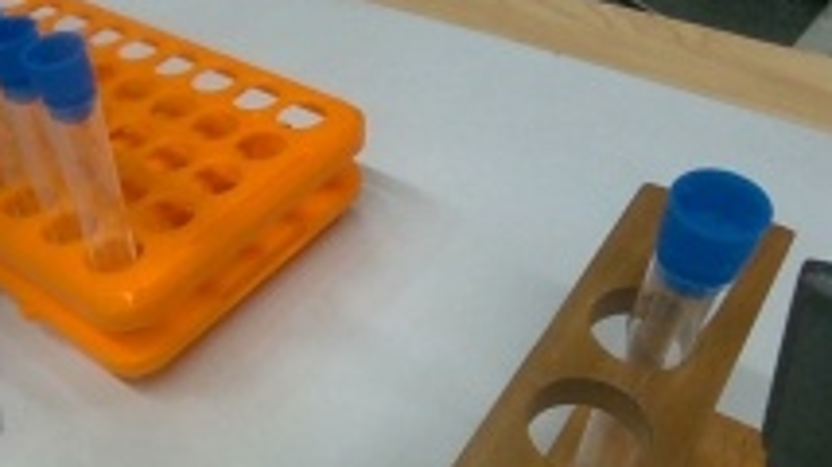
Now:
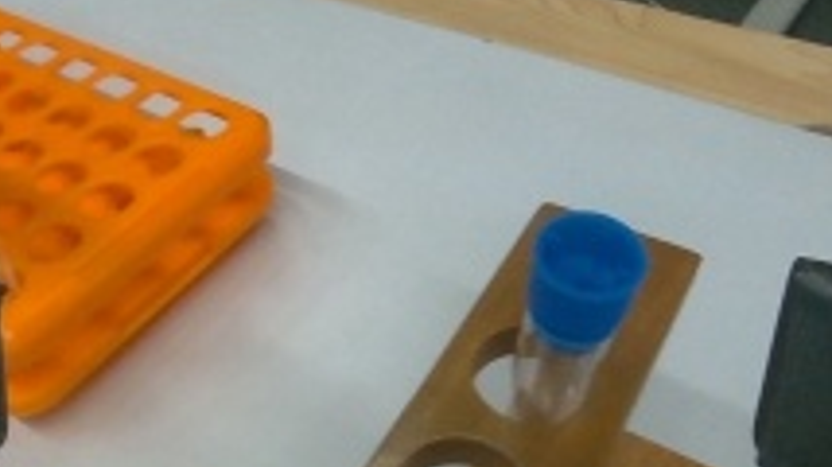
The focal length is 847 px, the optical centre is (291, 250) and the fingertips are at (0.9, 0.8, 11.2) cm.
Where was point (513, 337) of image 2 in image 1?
[629, 296]
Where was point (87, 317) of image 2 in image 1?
[194, 287]
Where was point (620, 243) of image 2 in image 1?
[748, 193]
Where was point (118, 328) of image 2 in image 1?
[221, 300]
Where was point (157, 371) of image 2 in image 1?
[254, 342]
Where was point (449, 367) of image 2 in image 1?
[567, 319]
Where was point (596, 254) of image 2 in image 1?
[725, 203]
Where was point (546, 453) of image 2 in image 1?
[660, 393]
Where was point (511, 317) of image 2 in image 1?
[624, 276]
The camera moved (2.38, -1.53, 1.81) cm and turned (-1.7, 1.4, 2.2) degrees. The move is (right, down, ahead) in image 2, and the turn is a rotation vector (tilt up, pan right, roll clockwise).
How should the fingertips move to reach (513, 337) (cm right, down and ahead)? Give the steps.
Same point in image 1: (629, 296)
Lens distortion: small
Corrected for the turn = (629, 296) rotated by (1.7, -1.4, -2.2) degrees = (606, 258)
Shift in x = 606 − 513 = 93 px
Pixels from centre = 606 − 291 = 315 px
Depth = (focal length × move right − pixels from centre × move ahead) ÷ shift = (847 × 2.38 − 315 × 1.81) ÷ 93 = (2015.86 − 570.15) ÷ 93 = 1445.71 ÷ 93 = 15.5 cm
Right of the camera = (x − centre x) × depth ÷ focal length = (513 − 291) × 15.5 ÷ 847 = 4.1 cm
Down from the camera = (y − centre y) × depth ÷ focal length = (337 − 250) × 15.5 ÷ 847 = 1.6 cm
Offset = (right, down, depth) − fingertips = (4.1, 1.6, 15.5) − (0.9, 0.8, 11.2) = (3.2, 0.8, 4.3) cm
Would closing now pinch that exact spot? no
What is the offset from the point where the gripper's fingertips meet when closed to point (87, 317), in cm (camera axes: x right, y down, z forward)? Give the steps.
Same point in image 1: (194, 287)
Lens distortion: small
Corrected for the turn = (194, 287) rotated by (1.7, -1.4, -2.2) degrees = (174, 266)
Shift in x = 174 − 87 = 87 px
Pixels from centre = 174 − 291 = -117 px
Depth = (focal length × move right − pixels from centre × move ahead) ÷ shift = (847 × 2.38 − (-117) × 1.81) ÷ 87 = (2015.86 − (-211.77)) ÷ 87 = 2227.63 ÷ 87 = 25.6 cm
Right of the camera = (x − centre x) × depth ÷ focal length = (87 − 291) × 25.6 ÷ 847 = -6.2 cm
Down from the camera = (y − centre y) × depth ÷ focal length = (317 − 250) × 25.6 ÷ 847 = 2.0 cm
Offset = (right, down, depth) − fingertips = (-6.2, 2.0, 25.6) − (0.9, 0.8, 11.2) = (-7.1, 1.2, 14.4) cm
Would closing now pinch that exact spot? no
